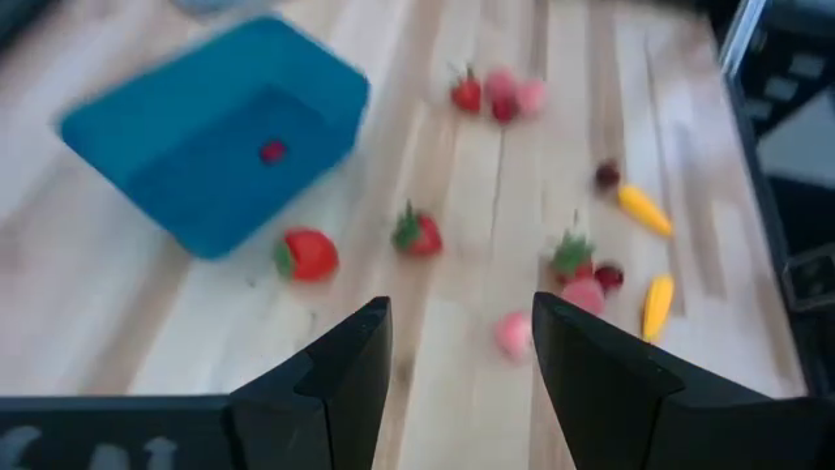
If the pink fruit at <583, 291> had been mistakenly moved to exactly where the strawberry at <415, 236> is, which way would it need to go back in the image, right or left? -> right
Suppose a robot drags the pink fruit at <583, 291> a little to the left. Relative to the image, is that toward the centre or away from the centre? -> toward the centre
